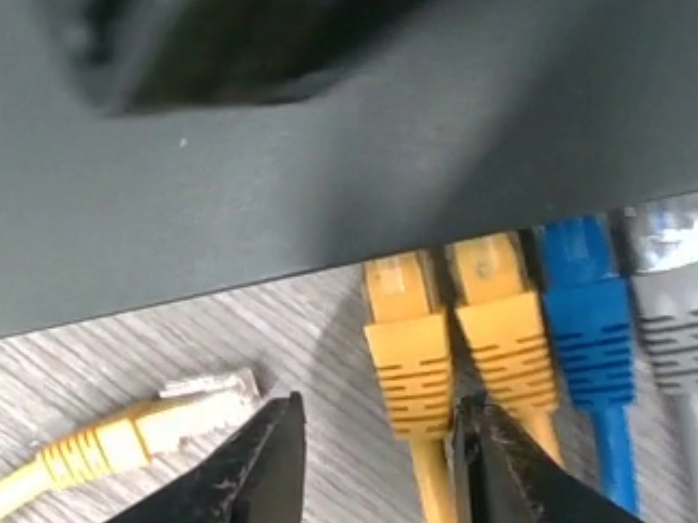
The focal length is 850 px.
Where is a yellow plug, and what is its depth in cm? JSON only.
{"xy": [498, 314], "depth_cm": 13.7}
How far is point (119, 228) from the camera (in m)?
0.132
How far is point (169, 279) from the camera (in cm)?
13.4
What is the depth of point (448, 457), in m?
0.150
